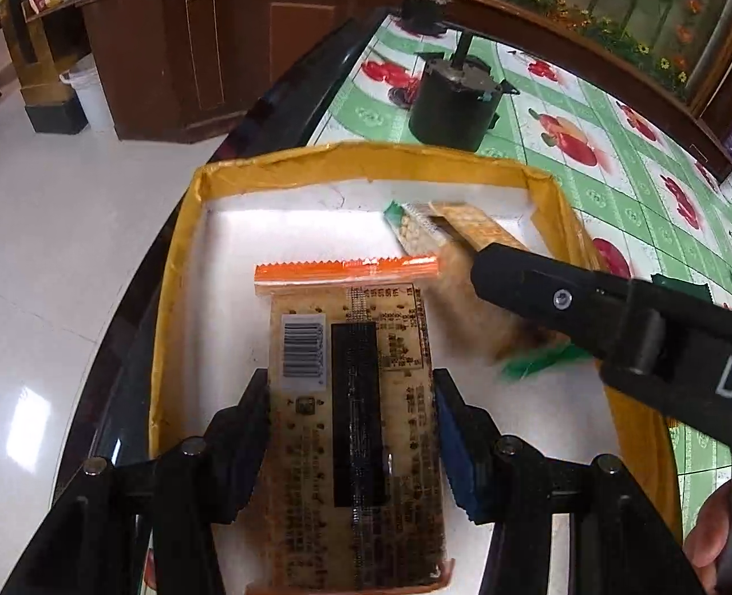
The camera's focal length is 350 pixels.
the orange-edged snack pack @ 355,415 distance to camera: 11 centimetres
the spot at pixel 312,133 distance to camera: 20 centimetres
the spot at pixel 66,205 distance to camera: 101 centimetres
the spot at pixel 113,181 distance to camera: 110 centimetres
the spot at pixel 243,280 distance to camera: 15 centimetres
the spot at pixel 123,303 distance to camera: 15 centimetres
